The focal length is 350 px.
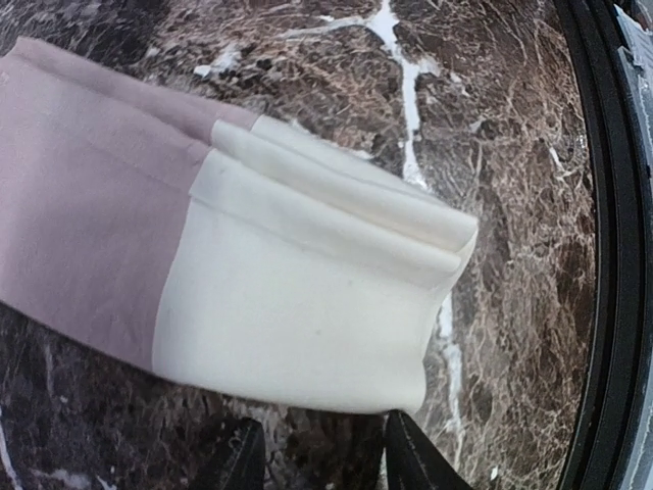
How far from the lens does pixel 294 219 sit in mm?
93

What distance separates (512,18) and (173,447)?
24.2 centimetres

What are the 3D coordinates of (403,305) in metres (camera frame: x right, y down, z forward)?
(0.025, 0.017, 0.100)

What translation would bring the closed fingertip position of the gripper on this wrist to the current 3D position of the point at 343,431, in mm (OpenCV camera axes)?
(5, 4, 7)

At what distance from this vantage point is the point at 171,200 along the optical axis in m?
0.093

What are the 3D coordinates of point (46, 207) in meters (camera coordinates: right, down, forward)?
(-0.086, -0.012, 0.087)

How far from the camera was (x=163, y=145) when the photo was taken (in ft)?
0.298

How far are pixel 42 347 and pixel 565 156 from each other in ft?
0.729

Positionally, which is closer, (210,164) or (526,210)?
(210,164)

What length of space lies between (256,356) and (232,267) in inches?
0.96

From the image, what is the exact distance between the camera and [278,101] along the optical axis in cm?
11.3

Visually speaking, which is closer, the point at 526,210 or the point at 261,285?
the point at 261,285

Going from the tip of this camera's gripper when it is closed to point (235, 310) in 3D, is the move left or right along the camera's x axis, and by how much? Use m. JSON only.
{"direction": "left", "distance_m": 0.024}

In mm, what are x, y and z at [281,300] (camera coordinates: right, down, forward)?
(-10, 14, 92)

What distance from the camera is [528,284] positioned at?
0.115m

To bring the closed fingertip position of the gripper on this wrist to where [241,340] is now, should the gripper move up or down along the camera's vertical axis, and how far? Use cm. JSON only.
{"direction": "up", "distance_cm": 2.9}

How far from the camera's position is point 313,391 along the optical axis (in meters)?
0.088

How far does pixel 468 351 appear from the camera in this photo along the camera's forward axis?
0.108 m

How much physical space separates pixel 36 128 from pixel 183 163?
6.2 centimetres

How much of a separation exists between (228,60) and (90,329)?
0.102 metres

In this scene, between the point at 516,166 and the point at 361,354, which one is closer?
the point at 361,354

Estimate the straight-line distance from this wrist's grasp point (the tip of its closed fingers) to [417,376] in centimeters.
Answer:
3.2

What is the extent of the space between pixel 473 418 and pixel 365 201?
0.084m

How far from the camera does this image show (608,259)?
0.123m

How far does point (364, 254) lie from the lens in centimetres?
9.6
